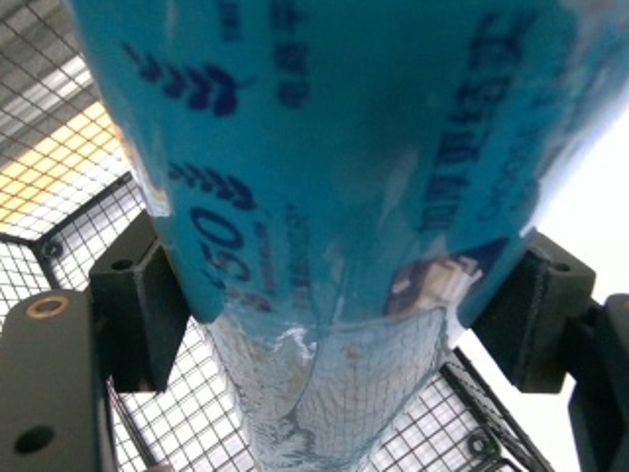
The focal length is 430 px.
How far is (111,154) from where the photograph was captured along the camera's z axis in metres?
0.33

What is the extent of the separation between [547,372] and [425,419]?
22.6 cm

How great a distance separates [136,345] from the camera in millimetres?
75

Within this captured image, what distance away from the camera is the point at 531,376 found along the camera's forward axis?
0.273 ft

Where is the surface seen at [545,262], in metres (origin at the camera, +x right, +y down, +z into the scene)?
(0.041, 0.005, 0.077)

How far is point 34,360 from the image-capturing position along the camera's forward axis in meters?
0.06

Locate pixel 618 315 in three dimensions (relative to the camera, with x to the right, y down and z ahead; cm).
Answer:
(4.9, 1.3, 7.1)

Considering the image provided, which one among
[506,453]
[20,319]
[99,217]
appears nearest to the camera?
[20,319]

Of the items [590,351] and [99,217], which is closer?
[590,351]

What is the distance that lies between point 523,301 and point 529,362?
0.01 metres

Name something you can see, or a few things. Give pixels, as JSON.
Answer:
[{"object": "glossy blue tube", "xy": [350, 177]}]

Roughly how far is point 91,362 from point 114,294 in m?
0.02

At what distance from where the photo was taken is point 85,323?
2.59 inches

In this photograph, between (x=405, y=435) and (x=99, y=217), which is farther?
(x=99, y=217)

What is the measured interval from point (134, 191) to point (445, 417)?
28.0cm

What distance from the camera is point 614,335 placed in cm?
6.7

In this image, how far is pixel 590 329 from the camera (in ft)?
0.25

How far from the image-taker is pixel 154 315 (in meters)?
0.08
